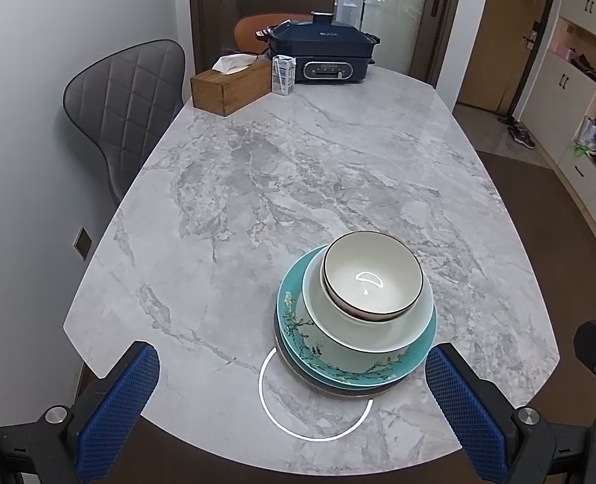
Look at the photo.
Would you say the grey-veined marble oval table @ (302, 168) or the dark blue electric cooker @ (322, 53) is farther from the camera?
Probably the dark blue electric cooker.

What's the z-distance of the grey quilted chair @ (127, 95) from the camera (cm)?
The camera is 86.8 centimeters from the grey quilted chair @ (127, 95).

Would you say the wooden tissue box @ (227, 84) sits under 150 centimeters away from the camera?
Yes.

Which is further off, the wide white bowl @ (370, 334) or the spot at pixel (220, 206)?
The spot at pixel (220, 206) is further away.

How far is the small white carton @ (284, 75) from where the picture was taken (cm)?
Its depth is about 84.0 centimeters.

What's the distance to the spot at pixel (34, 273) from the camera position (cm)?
74.4 centimeters.

